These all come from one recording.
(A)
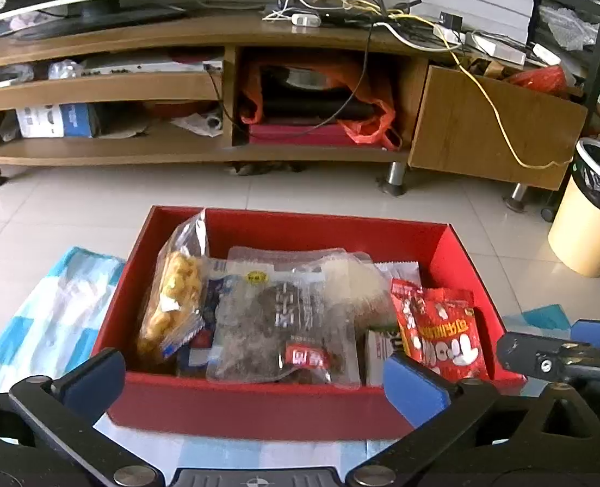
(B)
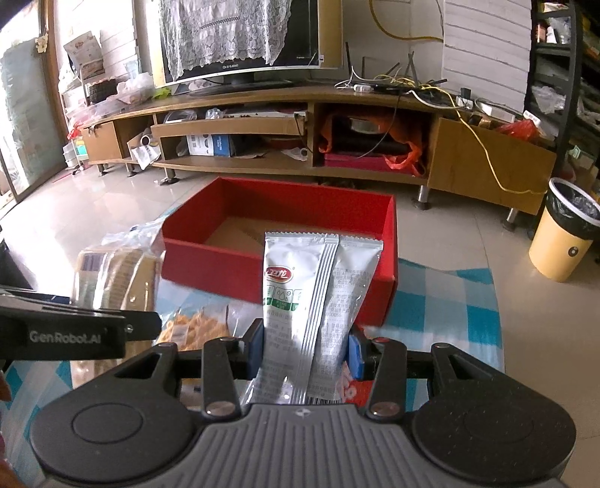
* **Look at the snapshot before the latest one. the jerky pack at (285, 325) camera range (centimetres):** 24.7
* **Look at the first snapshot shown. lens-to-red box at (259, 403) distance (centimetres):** 21.9
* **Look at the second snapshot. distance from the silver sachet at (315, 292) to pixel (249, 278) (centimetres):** 16.6
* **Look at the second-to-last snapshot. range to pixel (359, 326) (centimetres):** 30.0
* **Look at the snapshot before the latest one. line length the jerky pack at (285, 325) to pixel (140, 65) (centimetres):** 71.2
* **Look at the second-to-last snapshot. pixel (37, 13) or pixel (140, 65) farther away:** pixel (37, 13)
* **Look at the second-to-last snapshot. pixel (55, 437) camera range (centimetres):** 6.3
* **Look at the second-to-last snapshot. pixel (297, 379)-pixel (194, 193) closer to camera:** pixel (297, 379)
